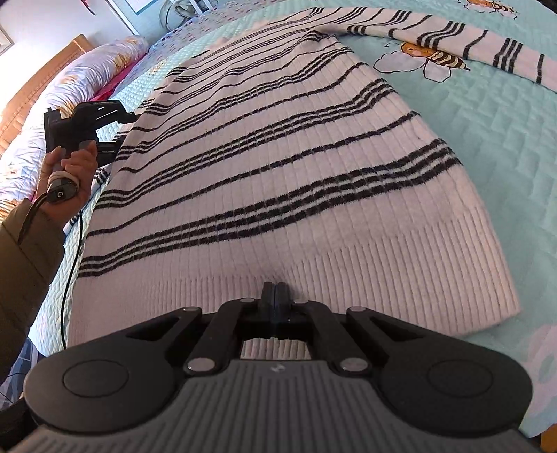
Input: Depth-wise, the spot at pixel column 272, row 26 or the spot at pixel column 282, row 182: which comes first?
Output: The spot at pixel column 282, row 182.
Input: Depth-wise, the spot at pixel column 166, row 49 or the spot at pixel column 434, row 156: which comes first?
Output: The spot at pixel column 434, row 156.
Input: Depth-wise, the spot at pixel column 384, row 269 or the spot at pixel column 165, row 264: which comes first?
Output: The spot at pixel column 384, row 269.
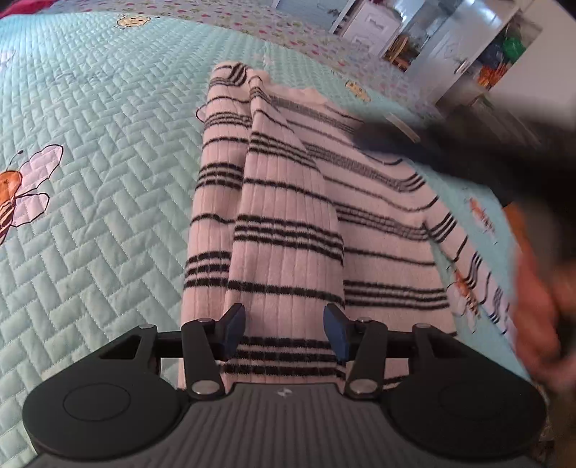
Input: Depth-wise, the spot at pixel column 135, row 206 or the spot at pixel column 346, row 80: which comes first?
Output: The spot at pixel column 135, row 206.
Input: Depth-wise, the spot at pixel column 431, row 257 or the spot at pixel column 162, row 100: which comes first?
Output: The spot at pixel column 162, row 100.
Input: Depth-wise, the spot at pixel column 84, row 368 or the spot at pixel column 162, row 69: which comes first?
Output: The spot at pixel column 84, row 368.
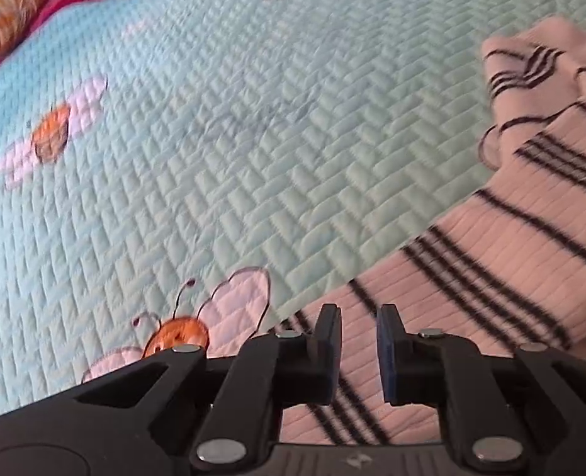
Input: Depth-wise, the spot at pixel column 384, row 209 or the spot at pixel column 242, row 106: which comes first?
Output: The spot at pixel column 384, row 209.
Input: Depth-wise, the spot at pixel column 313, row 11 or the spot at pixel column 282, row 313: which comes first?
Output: The spot at pixel column 282, row 313.
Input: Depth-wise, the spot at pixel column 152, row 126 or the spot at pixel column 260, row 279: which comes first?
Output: The spot at pixel column 260, row 279.
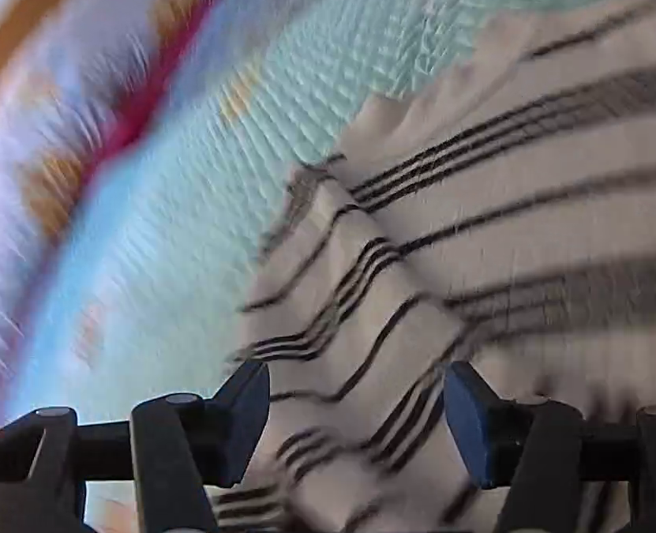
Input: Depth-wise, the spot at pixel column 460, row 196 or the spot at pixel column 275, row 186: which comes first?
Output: The spot at pixel column 460, row 196.
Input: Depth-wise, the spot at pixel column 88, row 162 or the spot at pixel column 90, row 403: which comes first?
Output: The spot at pixel column 90, row 403.
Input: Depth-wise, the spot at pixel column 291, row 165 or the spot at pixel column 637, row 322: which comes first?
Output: The spot at pixel column 637, row 322.
